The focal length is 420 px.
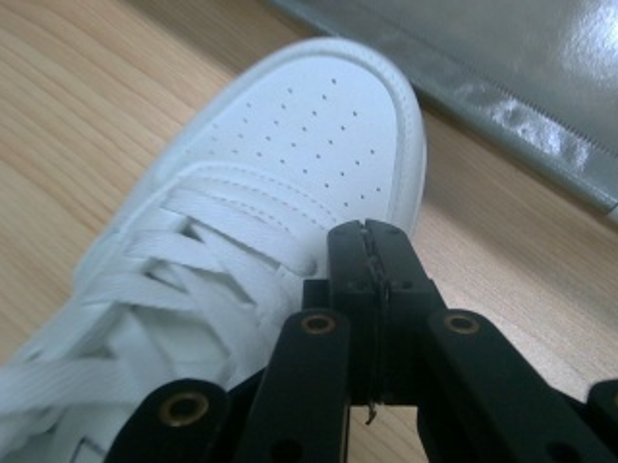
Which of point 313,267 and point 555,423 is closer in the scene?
point 555,423

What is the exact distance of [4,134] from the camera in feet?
0.686

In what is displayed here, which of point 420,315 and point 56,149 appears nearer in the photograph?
point 420,315

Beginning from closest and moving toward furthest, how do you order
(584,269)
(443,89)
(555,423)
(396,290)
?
(555,423), (396,290), (584,269), (443,89)

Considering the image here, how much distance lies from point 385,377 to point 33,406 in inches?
2.58

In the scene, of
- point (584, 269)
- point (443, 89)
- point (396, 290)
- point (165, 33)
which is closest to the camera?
point (396, 290)

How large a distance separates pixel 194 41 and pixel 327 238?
0.561 feet

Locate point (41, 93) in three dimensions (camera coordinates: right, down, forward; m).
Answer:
(-0.134, -0.069, 0.215)

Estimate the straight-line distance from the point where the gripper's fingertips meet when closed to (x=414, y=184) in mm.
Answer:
33

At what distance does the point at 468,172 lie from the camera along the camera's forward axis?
7.56 inches

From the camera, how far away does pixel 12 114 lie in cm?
21.2

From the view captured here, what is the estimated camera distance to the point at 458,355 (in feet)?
0.203

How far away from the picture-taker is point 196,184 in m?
0.110

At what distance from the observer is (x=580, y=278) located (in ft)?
0.577

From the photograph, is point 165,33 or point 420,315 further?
point 165,33

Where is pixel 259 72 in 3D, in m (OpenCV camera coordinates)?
(-0.017, -0.057, 0.150)

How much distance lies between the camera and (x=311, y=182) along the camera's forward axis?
4.59 inches

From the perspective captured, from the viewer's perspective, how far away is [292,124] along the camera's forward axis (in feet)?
0.452

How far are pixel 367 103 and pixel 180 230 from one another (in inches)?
3.05

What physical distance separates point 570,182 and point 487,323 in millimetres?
148

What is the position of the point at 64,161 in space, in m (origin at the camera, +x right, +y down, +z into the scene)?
(-0.116, -0.034, 0.203)

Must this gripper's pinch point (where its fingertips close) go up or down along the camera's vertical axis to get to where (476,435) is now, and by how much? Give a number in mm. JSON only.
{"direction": "down", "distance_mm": 20}

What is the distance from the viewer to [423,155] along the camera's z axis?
14.2 cm

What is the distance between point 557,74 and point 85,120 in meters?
0.234

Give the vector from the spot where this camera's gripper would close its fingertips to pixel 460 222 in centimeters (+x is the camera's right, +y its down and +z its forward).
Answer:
(5.4, -1.0, 7.4)

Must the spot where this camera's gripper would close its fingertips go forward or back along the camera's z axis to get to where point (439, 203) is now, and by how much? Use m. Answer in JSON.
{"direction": "forward", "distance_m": 0.077}

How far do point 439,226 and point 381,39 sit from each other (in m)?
0.102
